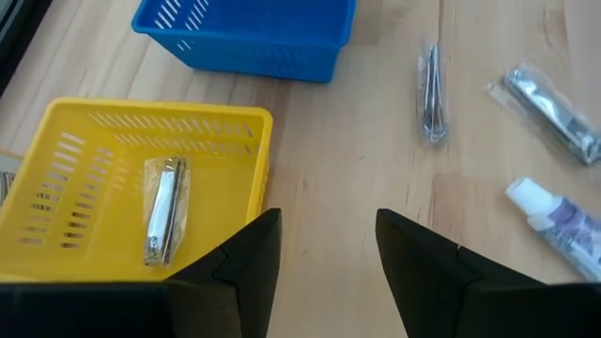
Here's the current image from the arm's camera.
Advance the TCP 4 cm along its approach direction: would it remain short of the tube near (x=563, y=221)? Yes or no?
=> yes
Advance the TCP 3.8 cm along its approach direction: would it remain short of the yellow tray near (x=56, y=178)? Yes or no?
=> yes
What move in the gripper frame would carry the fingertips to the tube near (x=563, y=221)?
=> 5.4 in to the right, 1.2 in down, 2.2 in forward
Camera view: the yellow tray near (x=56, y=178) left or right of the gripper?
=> left
